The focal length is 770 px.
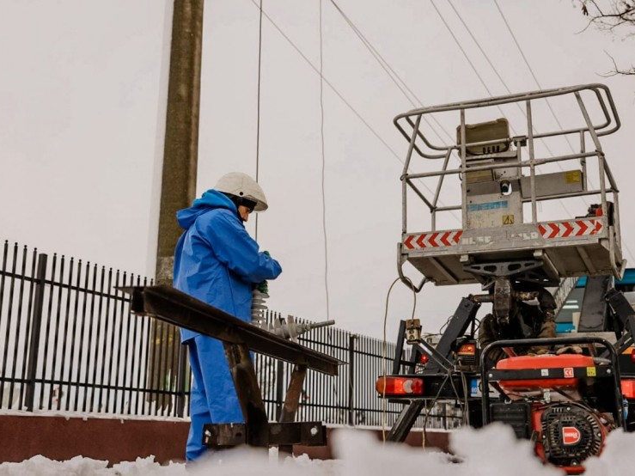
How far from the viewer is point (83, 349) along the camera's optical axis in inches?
309

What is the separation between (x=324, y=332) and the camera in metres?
12.1

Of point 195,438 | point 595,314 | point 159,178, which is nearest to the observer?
point 195,438

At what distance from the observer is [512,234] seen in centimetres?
678

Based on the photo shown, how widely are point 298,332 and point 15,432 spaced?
2824 mm

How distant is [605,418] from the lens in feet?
17.2

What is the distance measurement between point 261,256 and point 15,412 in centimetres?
307

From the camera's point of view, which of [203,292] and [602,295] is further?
[602,295]

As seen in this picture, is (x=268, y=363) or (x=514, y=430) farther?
(x=268, y=363)

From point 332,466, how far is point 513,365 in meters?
2.24

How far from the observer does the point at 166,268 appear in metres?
9.95

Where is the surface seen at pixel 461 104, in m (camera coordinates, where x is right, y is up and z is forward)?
(1.40, 1.30, 7.43)

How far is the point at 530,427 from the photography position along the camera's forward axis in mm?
5036

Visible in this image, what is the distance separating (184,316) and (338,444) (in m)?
0.87

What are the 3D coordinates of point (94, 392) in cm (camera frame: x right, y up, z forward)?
(-226, -157, 786)

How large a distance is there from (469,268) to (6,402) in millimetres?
4376

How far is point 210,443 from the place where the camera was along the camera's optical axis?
143 inches

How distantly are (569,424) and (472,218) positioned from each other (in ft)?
9.30

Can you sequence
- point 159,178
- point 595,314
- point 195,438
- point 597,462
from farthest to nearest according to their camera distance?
point 159,178, point 595,314, point 195,438, point 597,462

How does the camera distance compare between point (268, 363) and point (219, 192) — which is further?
point (268, 363)

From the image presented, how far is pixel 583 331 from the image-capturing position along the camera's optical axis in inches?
283

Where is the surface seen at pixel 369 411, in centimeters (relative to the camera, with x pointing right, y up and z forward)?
(93, -308, 1361)

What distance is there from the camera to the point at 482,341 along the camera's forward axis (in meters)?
6.77
